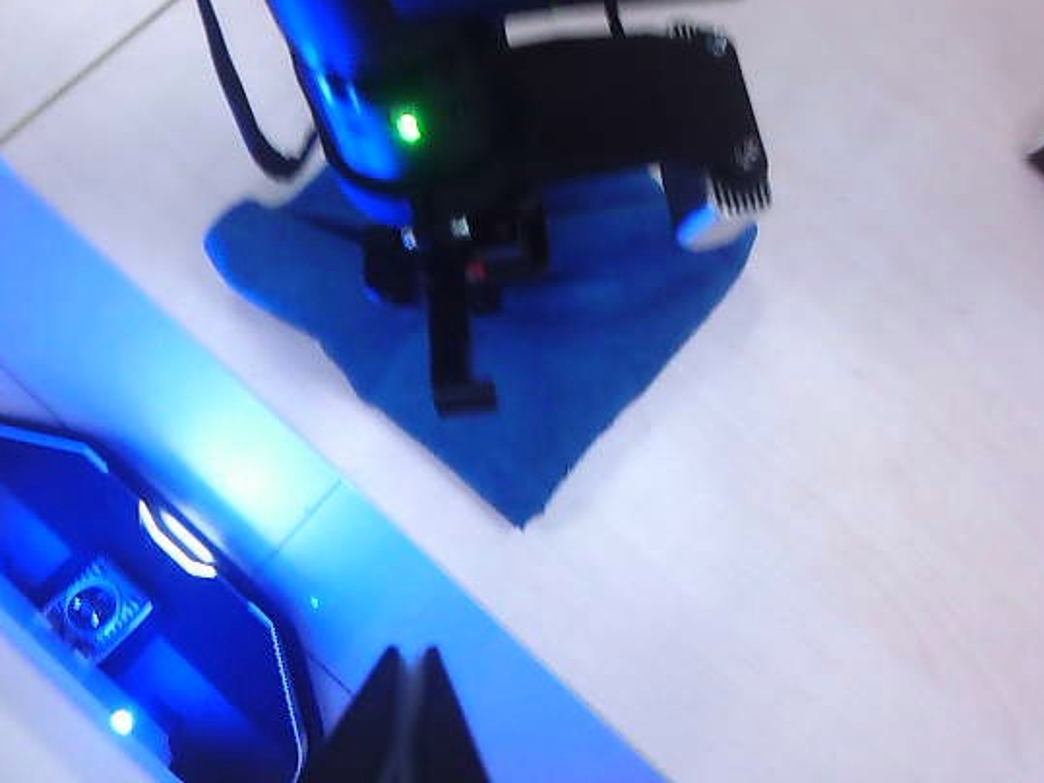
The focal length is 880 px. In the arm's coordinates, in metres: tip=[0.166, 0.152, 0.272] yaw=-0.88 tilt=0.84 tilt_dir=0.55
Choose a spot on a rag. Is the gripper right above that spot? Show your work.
Rag: pixel (578, 357)
Spot straight below the gripper: (373, 594)
Error right in the picture ≈ 0.076 m
Error up in the picture ≈ 0.090 m
Picture right, in the arm's axes = (cos(yaw), sin(yaw)) = (cos(-0.88), sin(-0.88)) = (0.637, -0.771)
Picture up, in the arm's axes = (-sin(yaw), cos(yaw)) = (0.771, 0.637)
Move = error right · picture right + error up · picture up = 0.076 · (0.637, -0.771) + 0.090 · (0.771, 0.637) = (0.118, -0.001) m
Goal = tip + move = (0.166, 0.152) + (0.118, -0.001) = (0.284, 0.151) m
Distance to move = √(0.118² + (-0.001)²) = 0.118 m
Lined up (within 0.02 m)? 0.118 ≥ 0.02, so no
